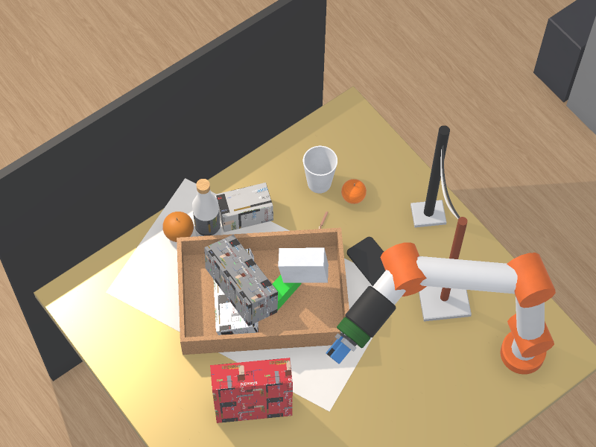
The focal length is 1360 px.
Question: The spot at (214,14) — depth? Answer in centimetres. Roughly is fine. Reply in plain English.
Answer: 453 centimeters.

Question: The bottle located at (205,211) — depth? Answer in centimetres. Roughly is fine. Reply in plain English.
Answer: 308 centimeters.

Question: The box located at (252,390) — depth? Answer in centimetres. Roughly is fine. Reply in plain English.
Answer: 285 centimeters.

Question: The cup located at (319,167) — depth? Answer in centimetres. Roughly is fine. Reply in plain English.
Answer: 328 centimeters.

